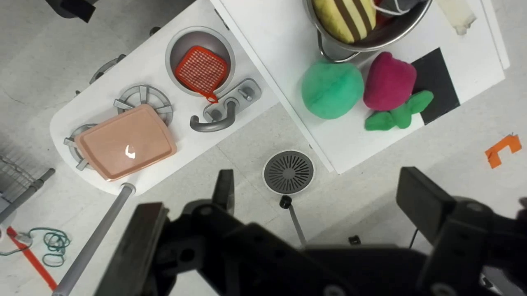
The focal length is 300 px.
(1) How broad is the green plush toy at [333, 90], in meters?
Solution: I'd put it at 0.068 meters.
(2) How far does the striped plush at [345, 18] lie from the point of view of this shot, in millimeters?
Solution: About 291 millimeters.
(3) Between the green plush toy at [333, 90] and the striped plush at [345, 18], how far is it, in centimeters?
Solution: Approximately 6.9 centimeters.
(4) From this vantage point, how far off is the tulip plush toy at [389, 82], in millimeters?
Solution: 330 millimeters from the camera.
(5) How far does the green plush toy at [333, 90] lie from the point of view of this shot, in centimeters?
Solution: About 31.5 centimeters from the camera.
